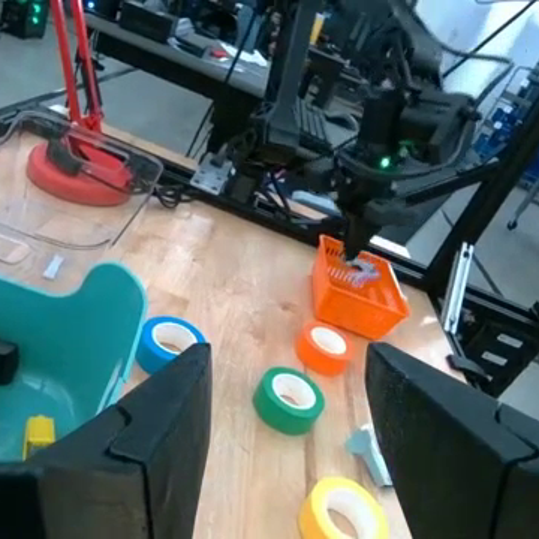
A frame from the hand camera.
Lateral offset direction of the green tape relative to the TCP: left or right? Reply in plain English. With respect to the fingers, the green tape is located on the right.
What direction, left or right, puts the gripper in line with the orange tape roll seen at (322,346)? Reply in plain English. In the photo, the orange tape roll seen at (322,346) is found to the right of the gripper.
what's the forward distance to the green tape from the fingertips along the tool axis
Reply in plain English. Along the gripper's pointing direction, the green tape lies ahead of the fingertips by 276 mm.
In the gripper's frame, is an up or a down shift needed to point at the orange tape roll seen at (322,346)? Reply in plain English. To aim directly at the orange tape roll seen at (322,346), the end effector must shift, in its own frame, down.
